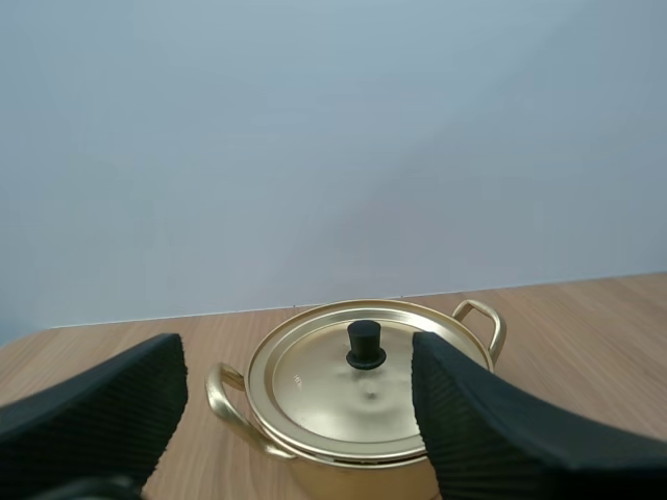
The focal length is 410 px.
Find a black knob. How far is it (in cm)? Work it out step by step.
Location: (367, 354)
Edges: (366, 320), (366, 369)
Span in pixels = 369 - 320 = 49 px
Physical span ≈ 3.2 cm
Depth = focal length × physical span / span in pixels = 410 × 3.2 / 49 = 26.8 cm
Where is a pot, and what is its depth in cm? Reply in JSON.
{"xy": [327, 388], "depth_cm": 25.8}
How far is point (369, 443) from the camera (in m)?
0.216
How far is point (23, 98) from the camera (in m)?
0.396
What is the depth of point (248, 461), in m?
0.296
